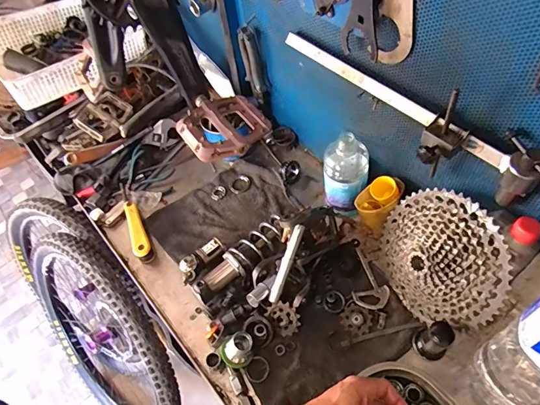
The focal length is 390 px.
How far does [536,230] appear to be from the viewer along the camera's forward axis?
1.554ft

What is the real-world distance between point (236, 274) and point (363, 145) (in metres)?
0.296

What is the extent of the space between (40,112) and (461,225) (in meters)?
0.879

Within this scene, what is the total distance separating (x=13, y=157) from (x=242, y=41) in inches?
74.94

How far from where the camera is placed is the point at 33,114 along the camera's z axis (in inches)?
34.29

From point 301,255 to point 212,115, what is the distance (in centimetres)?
26.1

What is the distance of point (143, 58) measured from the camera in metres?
0.887

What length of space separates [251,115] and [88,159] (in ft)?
1.516

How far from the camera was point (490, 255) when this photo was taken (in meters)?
0.495

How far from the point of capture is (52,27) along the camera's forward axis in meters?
0.973

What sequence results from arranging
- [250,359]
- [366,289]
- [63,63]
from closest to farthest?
[250,359], [366,289], [63,63]

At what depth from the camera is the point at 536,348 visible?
0.379 meters

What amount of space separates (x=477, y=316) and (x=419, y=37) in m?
0.361

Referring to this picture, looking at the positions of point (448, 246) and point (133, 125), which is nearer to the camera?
point (448, 246)

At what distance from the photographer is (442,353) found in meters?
0.563

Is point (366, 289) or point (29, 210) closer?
point (366, 289)

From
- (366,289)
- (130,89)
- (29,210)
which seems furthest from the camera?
(29,210)

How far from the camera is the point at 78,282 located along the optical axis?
1.277 m

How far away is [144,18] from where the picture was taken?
446mm

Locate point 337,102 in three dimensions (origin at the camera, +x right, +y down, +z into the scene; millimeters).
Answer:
(114, -168, 662)

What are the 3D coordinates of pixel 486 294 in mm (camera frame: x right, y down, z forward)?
(276, 117, 501)

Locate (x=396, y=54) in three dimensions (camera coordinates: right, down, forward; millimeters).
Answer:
(162, -191, 507)

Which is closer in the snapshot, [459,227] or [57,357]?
[459,227]
